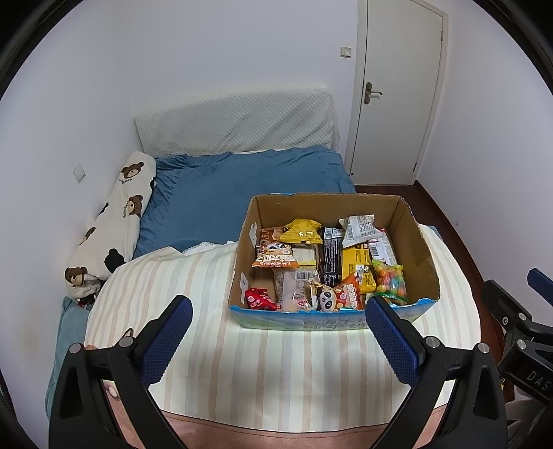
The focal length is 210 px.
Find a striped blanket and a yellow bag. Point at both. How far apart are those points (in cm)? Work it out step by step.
Striped blanket: pixel (276, 362), depth ≈ 31.4 cm
Yellow bag: pixel (299, 230), depth ≈ 41.4 cm
Gap in the image plane ≈ 23.0 cm
Depth gap = 41.4 - 31.4 = 10.0 cm
Distance = √(gap in the image plane² + depth gap²) = √(23.0² + 10.0²) = 25.1 cm
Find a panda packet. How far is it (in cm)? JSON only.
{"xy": [337, 297], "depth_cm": 33.8}
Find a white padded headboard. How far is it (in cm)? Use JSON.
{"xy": [235, 124], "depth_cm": 135.7}
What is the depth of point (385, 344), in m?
0.08
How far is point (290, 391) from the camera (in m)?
0.28
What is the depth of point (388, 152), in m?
1.67
